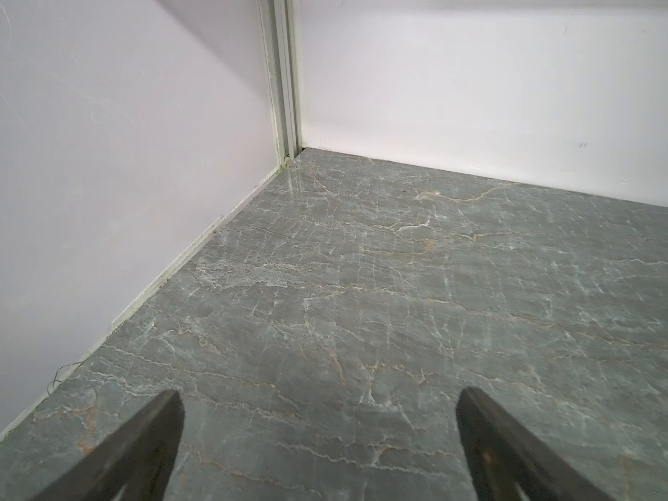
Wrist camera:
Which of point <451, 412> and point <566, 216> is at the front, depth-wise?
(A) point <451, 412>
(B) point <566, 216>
A
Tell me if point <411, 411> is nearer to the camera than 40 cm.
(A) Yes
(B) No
A
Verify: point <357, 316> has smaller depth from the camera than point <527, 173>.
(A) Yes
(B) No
A
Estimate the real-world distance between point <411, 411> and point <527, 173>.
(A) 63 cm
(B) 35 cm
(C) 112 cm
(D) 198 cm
B
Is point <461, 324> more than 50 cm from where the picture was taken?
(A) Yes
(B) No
B
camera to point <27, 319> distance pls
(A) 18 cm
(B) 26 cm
A
